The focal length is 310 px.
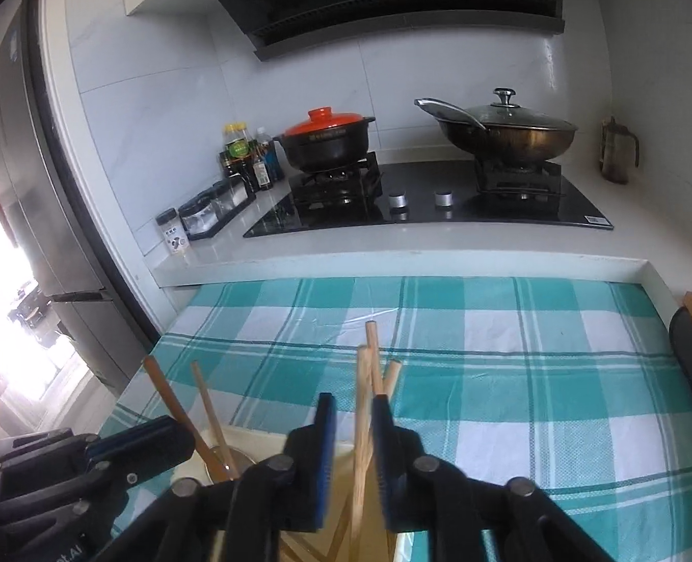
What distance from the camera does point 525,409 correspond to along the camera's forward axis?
0.273 meters

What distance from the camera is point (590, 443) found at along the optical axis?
21.3 centimetres

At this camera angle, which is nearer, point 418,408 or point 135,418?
point 418,408

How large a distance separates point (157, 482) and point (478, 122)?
0.723m

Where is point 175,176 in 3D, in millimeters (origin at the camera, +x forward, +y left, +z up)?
(745, 469, 304)

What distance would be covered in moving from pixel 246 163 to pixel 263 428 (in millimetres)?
855

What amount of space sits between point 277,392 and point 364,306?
7.14 inches

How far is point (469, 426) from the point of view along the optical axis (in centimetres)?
27.7

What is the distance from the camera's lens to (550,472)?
0.682ft

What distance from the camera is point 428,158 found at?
89.8 cm

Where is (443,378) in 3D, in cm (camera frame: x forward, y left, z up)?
(33.5, -11.3, -11.0)

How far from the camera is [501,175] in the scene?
577 millimetres

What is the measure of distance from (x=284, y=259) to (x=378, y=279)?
6.75 inches

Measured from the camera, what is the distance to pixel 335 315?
469 millimetres

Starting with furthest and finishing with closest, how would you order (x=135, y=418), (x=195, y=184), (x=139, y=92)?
(x=195, y=184) > (x=139, y=92) > (x=135, y=418)

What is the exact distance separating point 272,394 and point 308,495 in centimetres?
32.8

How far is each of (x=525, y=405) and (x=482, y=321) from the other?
0.455 ft

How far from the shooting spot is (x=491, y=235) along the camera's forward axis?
18.28 inches

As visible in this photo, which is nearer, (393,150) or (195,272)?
(195,272)

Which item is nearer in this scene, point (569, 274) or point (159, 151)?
point (569, 274)

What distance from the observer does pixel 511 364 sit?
0.324 meters

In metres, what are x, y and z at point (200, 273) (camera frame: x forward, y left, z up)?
(0.632, 0.316, 0.023)

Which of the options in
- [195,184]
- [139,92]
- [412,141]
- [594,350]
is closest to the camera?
[594,350]
